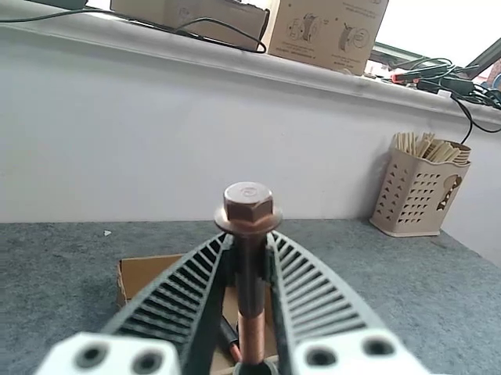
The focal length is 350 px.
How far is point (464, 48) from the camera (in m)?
1.04
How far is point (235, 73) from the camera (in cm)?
49.2
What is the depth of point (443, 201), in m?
0.69
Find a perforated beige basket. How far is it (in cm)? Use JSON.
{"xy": [418, 191], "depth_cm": 64.9}
